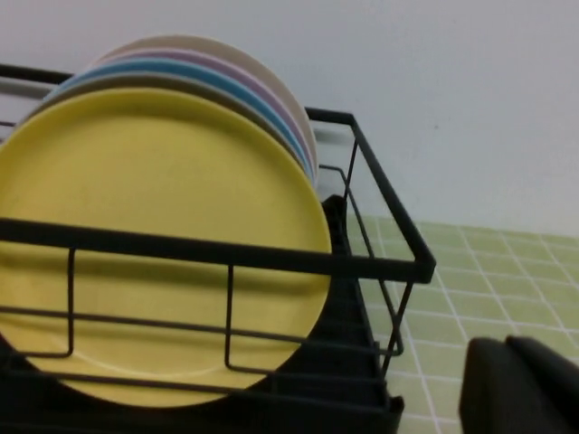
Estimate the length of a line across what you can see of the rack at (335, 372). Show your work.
Actual span ~ 18.0 cm
Edge pixels: (67, 270), (432, 270)
Span in the image = 432 - 67 = 365 px
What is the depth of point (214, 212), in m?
0.309
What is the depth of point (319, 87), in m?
0.540
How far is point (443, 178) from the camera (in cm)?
59.9
